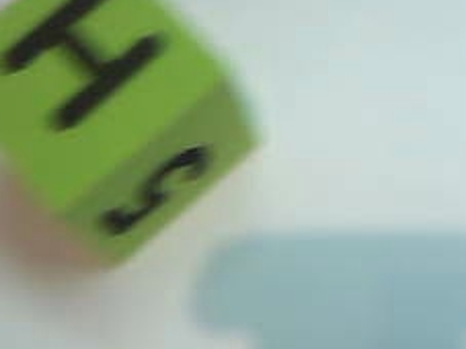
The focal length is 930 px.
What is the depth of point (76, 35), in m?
0.219
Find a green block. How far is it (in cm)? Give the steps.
Location: (103, 101)
Edge pixels: (17, 170), (185, 29)
Size in the image = √((185 - 17)² + (170 - 29)²) = 219 px
Actual size ≈ 5.0 cm
Distance = focal length × actual size / size in the image = 930 × 5.0 / 219 = 21.2 cm
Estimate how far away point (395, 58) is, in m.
0.270
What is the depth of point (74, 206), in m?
0.212
